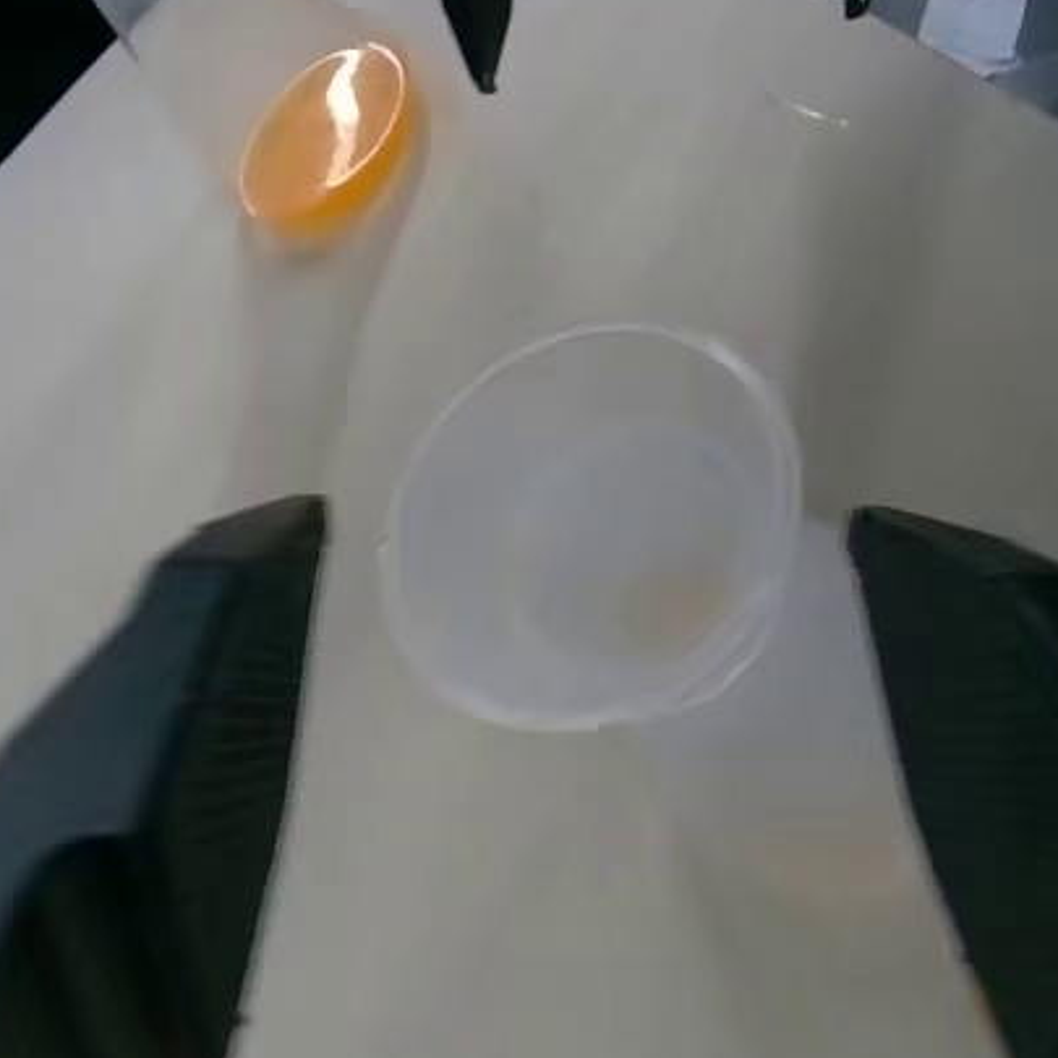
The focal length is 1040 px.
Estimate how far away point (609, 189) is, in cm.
38.6
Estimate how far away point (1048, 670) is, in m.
0.07
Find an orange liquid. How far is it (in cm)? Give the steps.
Location: (322, 137)
Edge pixels: (269, 223), (394, 56)
Size in pixels = √((394 − 269)² + (223 − 56)²) = 209 px
Actual size ≈ 9.5 cm
Distance from the camera = focal length × actual size ÷ size in pixels = 1040 × 9.5 ÷ 209 = 47.3 cm
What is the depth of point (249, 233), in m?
0.51
